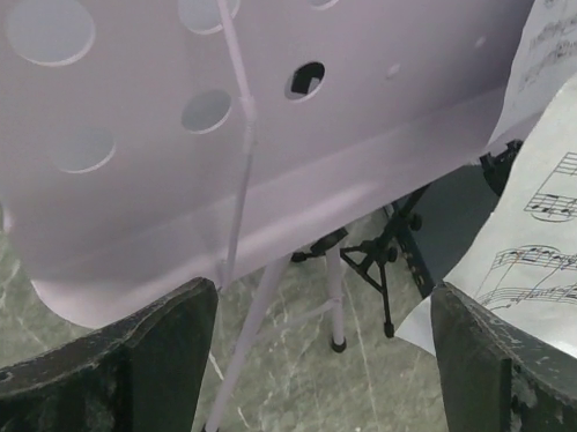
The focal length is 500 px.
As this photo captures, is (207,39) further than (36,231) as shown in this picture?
No

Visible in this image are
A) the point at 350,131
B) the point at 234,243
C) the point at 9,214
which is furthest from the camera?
the point at 350,131

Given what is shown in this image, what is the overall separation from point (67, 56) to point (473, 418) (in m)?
0.133

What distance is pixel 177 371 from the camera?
11.6 cm

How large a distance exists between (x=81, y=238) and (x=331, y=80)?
0.382 ft

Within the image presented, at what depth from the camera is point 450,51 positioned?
0.816 ft

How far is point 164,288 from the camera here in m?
0.208

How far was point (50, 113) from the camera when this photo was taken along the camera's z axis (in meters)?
0.148

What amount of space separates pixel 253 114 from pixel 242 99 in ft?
0.037

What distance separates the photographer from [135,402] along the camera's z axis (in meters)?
0.095

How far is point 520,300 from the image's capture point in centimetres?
17.8

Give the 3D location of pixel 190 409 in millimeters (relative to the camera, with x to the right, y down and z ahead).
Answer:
(-24, 49, 127)

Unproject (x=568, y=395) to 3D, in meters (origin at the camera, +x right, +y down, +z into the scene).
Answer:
(0.037, 0.024, 0.062)

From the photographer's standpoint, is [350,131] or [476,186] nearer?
[350,131]

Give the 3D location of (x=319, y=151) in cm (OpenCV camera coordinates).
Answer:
(1.6, -3.2, 25.0)

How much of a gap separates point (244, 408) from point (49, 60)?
525mm

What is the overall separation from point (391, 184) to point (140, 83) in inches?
5.72

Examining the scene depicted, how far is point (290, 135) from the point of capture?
225 millimetres

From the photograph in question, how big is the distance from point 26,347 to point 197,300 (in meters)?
0.534

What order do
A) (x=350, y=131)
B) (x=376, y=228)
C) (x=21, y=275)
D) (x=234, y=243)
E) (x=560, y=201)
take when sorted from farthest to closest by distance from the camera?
(x=376, y=228) > (x=21, y=275) > (x=350, y=131) > (x=234, y=243) > (x=560, y=201)

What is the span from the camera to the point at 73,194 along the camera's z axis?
0.579ft

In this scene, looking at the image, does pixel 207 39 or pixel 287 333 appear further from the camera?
pixel 287 333

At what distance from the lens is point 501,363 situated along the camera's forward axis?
81 mm
